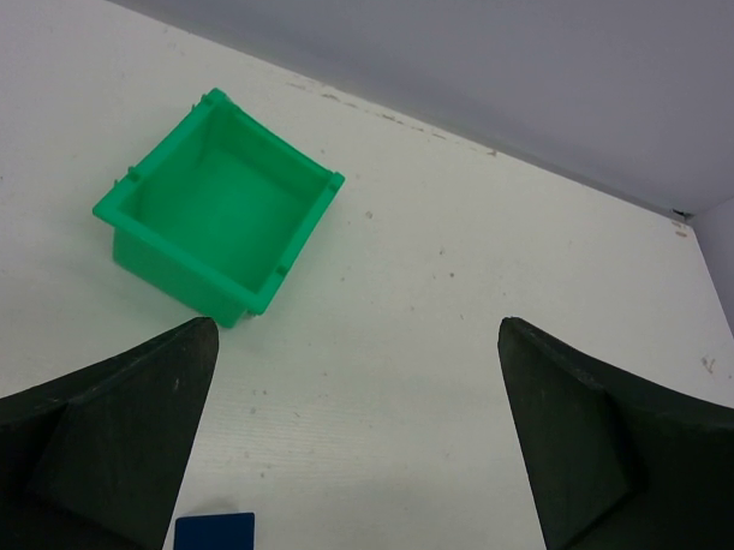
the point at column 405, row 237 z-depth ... 497 millimetres
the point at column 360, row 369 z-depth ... 411 millimetres
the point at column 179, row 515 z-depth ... 307 millimetres
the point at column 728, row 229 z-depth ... 788 millimetres
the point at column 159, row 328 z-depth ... 350 millimetres
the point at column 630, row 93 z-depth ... 597 millimetres
